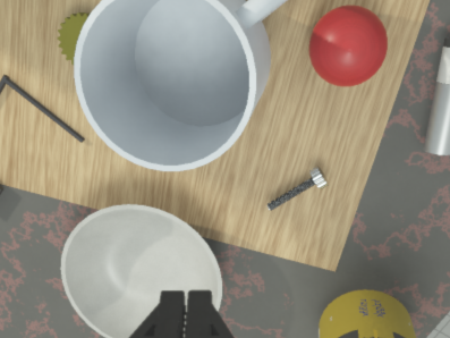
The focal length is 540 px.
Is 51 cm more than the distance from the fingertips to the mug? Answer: Yep.
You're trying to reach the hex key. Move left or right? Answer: left
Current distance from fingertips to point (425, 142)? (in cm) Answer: 24.3
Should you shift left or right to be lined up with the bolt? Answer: right
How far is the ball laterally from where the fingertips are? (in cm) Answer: right by 7.3
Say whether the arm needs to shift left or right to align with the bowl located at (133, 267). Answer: left
